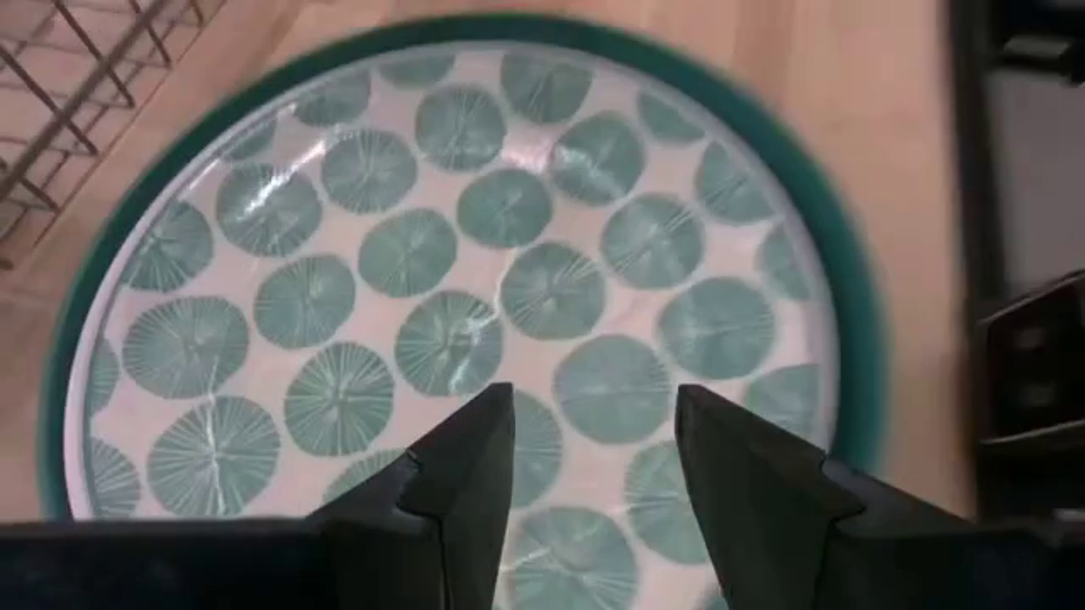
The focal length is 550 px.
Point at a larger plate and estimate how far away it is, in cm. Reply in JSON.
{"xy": [487, 204], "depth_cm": 19.3}
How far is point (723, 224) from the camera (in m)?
0.18
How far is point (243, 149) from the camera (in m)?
0.19
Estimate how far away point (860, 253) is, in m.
0.16
